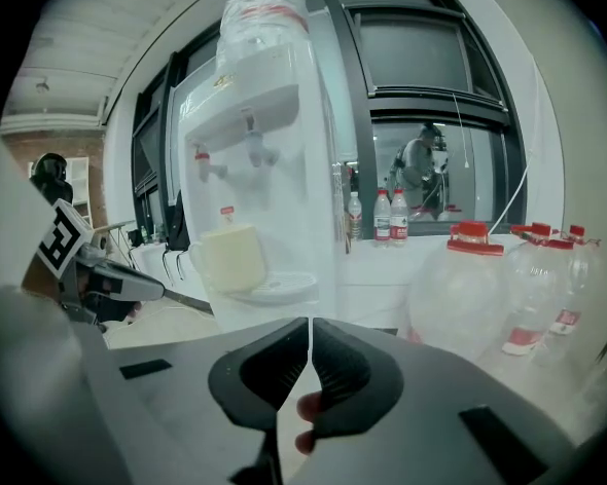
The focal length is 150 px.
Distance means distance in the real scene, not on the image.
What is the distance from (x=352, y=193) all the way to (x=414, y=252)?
0.357 m

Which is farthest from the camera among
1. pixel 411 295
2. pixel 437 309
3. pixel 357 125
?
pixel 357 125

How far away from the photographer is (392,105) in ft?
1.703

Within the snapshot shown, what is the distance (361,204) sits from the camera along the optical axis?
2.170 ft

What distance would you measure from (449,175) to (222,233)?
106.7 centimetres

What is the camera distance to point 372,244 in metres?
0.631

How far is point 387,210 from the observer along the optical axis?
0.528 m

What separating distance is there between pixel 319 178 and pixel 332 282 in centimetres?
14.7

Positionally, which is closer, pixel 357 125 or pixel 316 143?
pixel 316 143

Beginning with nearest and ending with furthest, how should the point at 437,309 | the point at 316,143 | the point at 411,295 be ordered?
the point at 316,143, the point at 437,309, the point at 411,295

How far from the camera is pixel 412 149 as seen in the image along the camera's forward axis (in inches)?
25.34

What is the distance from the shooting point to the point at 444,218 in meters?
0.683

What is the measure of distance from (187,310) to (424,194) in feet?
5.281

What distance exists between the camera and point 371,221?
660 millimetres

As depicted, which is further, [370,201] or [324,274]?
[370,201]

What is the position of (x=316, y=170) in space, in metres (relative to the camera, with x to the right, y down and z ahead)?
(0.016, -0.094, 0.191)

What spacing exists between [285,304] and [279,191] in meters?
0.185

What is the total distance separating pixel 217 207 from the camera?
0.286m

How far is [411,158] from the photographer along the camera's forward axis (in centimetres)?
65.8

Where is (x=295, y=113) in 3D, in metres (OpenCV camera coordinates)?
(-0.013, -0.187, 0.188)

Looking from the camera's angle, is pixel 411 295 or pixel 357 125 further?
pixel 357 125

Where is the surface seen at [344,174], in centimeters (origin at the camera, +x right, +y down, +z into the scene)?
(19.8, -33.7, 71.4)

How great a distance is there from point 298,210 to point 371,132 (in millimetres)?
642
